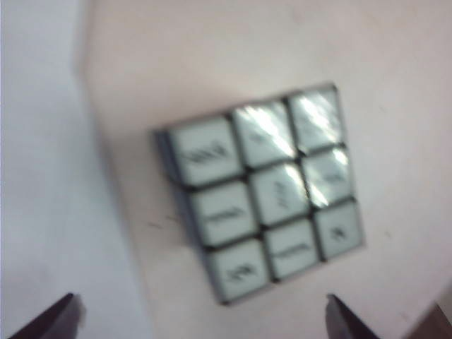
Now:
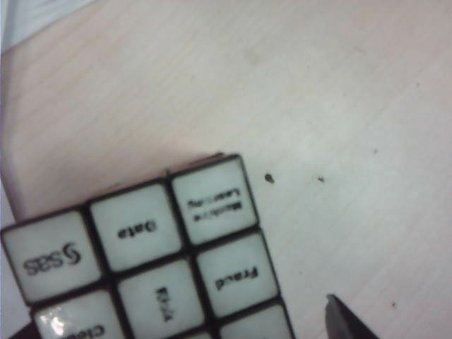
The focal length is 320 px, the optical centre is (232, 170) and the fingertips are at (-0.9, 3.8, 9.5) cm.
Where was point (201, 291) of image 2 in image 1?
[305, 187]
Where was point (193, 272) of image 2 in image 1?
[301, 173]
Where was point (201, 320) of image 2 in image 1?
[303, 209]
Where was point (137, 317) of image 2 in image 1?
[263, 203]
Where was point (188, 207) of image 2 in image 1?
[301, 122]
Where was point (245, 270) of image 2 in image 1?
[334, 175]
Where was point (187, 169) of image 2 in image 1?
[301, 93]
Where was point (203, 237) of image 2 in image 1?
[309, 146]
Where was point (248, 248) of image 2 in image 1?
[338, 159]
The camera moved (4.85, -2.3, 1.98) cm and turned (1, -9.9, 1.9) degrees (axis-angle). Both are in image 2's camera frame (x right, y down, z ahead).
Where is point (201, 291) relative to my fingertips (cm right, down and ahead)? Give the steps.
Same point in image 1: (305, 187)
Lens distortion: small
With the camera's turn undone = (305, 187) rotated by (-1, 9.9, -1.9) degrees = (367, 190)
Disparity in x = 367 - 201 = 166 px
Pixels from centre = 367 - 232 = 135 px
Depth = (focal length * move right - pixels from centre * move ahead) / disparity = (320 * 4.85 - 135 * 1.98) / 166 = (1552 - 267.3) / 166 = 1284.7 / 166 = 7.7 cm
Right of the camera = (x - centre x) * depth / focal length = (201 - 232) * 7.7 / 320 = -0.7 cm
Down from the camera = (y - centre y) * depth / focal length = (291 - 170) * 7.7 / 320 = 2.9 cm
Offset = (right, down, depth) - fingertips = (-0.7, 2.9, 7.7) - (-0.9, 3.8, 9.5) = (0.2, -0.9, -1.8) cm
Would the fingertips close on that exact spot? maybe
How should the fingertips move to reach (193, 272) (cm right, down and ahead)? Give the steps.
Same point in image 1: (301, 173)
Lens distortion: small
With the camera's turn undone = (301, 173) rotated by (-1, 9.9, -1.9) degrees = (362, 176)
Disparity in x = 362 - 193 = 169 px
Pixels from centre = 362 - 232 = 130 px
Depth = (focal length * move right - pixels from centre * move ahead) / disparity = (320 * 4.85 - 130 * 1.98) / 169 = (1552 - 257.4) / 169 = 1294.6 / 169 = 7.7 cm
Right of the camera = (x - centre x) * depth / focal length = (193 - 232) * 7.7 / 320 = -0.9 cm
Down from the camera = (y - centre y) * depth / focal length = (272 - 170) * 7.7 / 320 = 2.5 cm
Offset = (right, down, depth) - fingertips = (-0.9, 2.5, 7.7) - (-0.9, 3.8, 9.5) = (0.0, -1.3, -1.8) cm
Would the fingertips close on that exact spot? no
